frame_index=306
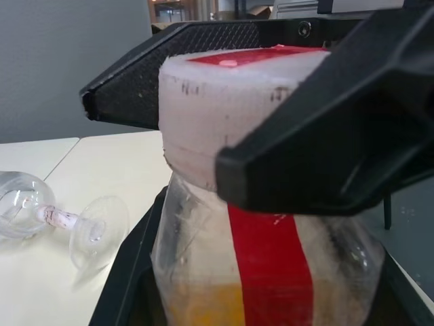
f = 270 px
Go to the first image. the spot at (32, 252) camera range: 26.4 cm.
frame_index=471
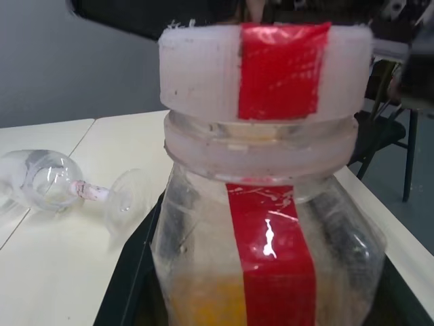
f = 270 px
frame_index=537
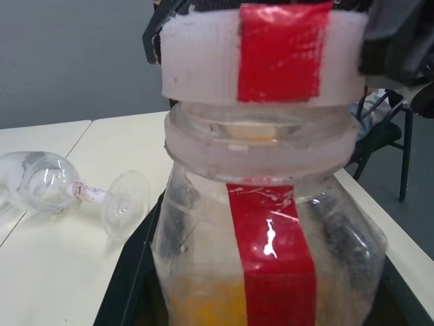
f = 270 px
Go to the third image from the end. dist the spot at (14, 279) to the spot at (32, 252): 3.0 cm.
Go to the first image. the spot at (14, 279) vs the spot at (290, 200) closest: The spot at (290, 200).
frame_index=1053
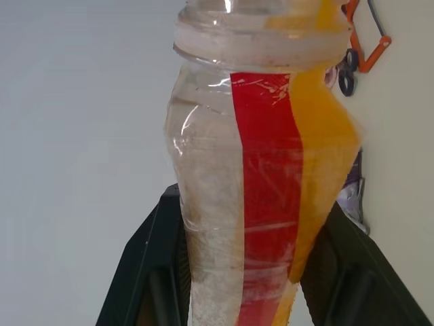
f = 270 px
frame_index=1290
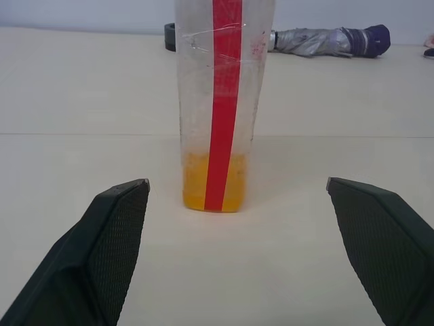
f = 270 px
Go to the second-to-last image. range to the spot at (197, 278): 7.4 cm.
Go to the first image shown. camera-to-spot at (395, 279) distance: 6.1 cm.
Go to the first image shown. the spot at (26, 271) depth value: 24.7 cm.
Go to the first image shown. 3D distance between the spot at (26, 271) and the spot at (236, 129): 28.0 cm.
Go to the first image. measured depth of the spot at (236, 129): 6.5 cm.
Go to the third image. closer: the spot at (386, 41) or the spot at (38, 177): The spot at (386, 41).
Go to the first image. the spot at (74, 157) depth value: 47.0 cm.
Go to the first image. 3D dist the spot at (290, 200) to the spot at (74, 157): 49.3 cm.
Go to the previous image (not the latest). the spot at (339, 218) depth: 6.7 cm.
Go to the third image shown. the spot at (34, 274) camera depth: 23.6 cm.
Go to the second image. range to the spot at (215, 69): 6.7 cm.
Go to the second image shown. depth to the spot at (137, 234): 6.9 cm.
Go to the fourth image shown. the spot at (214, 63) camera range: 6.0 cm.
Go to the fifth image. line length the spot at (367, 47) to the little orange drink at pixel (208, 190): 47.7 cm.
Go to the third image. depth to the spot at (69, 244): 26.1 cm.
